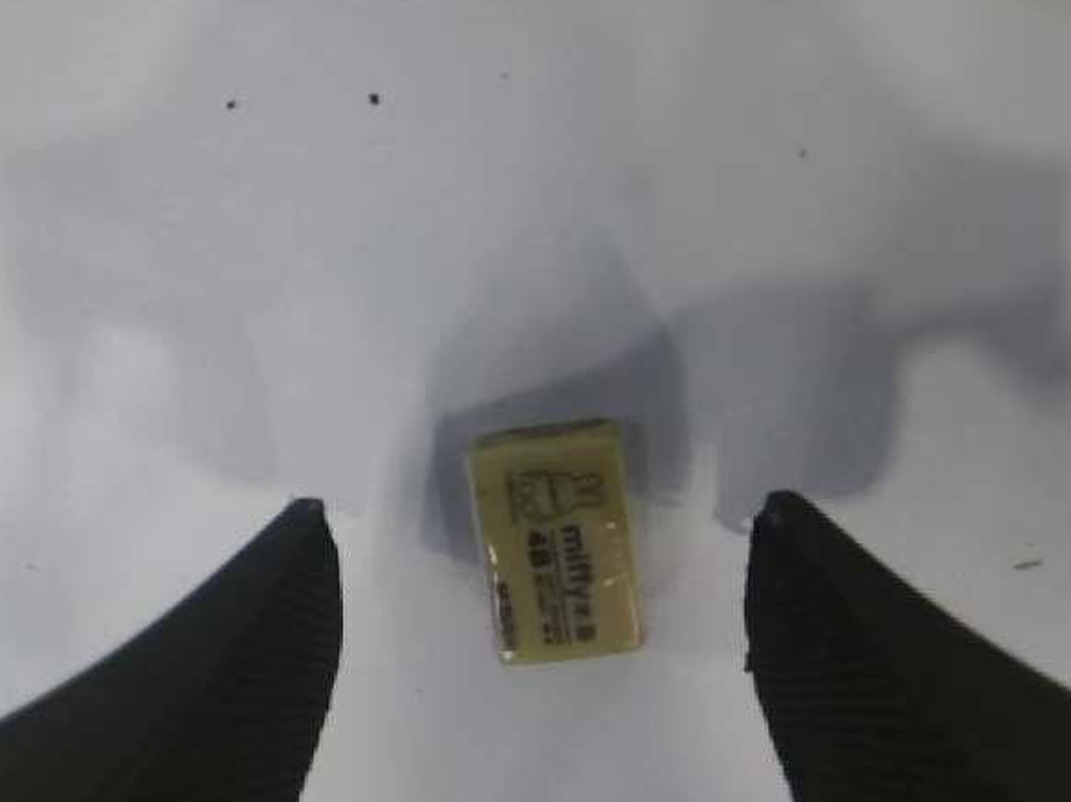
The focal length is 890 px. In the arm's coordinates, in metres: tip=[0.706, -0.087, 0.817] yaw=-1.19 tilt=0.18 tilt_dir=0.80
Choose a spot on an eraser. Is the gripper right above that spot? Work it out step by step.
Eraser: pixel (559, 538)
Spot straight below the gripper: (538, 516)
Gap right in the image ≈ 0.003 m
Gap up in the image ≈ -0.003 m
Image right, in the arm's axes = (cos(yaw), sin(yaw)) = (cos(-1.19), sin(-1.19)) = (0.372, -0.928)
Image up, in the arm's axes = (-sin(yaw), cos(yaw)) = (0.928, 0.372)
Move = gap right × image right + gap up × image up = 0.003 × (0.372, -0.928) + (-0.003) × (0.928, 0.372) = (-0.002, -0.004) m
New position = tip + move = (0.706, -0.087) + (-0.002, -0.004) = (0.704, -0.091) m
Distance to move = √((-0.002)² + (-0.004)²) = 0.004 m
Lined up (within 0.02 m)? 0.004 < 0.02, so yes
